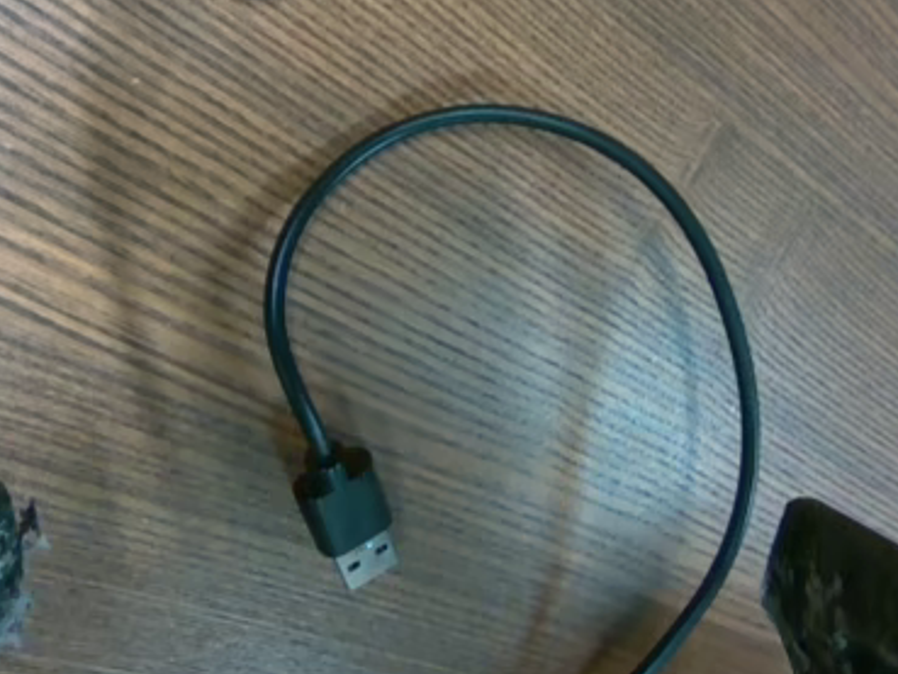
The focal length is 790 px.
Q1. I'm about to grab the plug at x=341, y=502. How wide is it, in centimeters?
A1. 1.5

